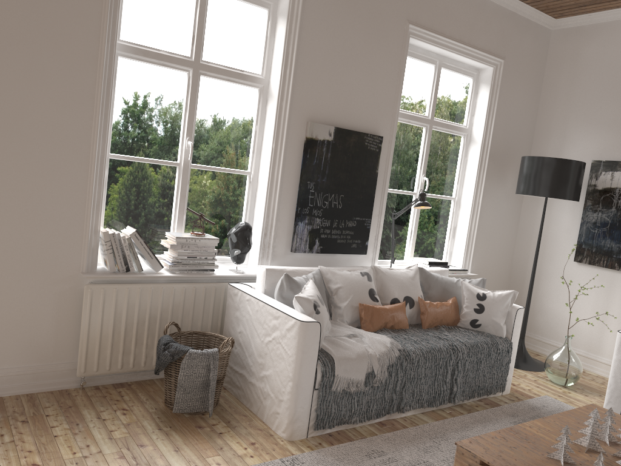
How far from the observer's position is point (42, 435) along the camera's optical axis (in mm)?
2518

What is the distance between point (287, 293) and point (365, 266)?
3.14 feet

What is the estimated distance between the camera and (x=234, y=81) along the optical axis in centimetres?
354

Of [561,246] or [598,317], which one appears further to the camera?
[561,246]

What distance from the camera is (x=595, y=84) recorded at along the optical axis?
4.75m

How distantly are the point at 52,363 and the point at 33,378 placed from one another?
12cm

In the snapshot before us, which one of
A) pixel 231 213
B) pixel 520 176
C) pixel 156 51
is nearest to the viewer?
pixel 156 51

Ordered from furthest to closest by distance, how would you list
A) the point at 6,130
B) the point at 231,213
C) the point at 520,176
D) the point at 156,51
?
the point at 520,176 → the point at 231,213 → the point at 156,51 → the point at 6,130

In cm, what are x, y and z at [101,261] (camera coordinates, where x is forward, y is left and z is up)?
(323, 126, -17)

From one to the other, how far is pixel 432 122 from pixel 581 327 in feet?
7.35

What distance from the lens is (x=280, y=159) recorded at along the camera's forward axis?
3625 millimetres

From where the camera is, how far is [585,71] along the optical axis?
4.83 meters

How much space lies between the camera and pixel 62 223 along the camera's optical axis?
114 inches

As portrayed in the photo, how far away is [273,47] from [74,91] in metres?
1.38

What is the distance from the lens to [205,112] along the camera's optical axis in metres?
3.48

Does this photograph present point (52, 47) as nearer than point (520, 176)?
Yes

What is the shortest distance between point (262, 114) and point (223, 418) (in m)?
1.98

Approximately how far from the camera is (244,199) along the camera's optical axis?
12.3 ft

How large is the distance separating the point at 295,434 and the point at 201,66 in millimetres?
2258

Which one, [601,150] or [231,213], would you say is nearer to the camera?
[231,213]

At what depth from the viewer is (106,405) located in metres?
2.89

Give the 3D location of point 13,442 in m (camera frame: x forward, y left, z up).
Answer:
(2.43, 1.35, -0.94)

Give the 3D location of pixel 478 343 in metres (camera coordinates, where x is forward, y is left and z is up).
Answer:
(3.58, -1.12, -0.73)
